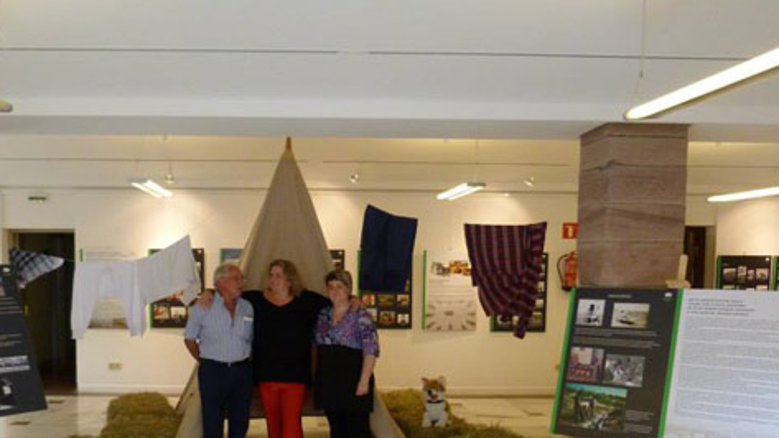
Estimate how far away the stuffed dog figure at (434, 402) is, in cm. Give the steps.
Endpoints: (435, 377), (436, 427)
Physical size ~ 35.7 cm
Size in pixels = sqrt((436 - 435)**2 + (427 - 377)**2) = 50 px
Focal length ~ 710 px
Depth = focal length * physical size / size in pixels = 710 * 35.7 / 50 = 506.9 cm
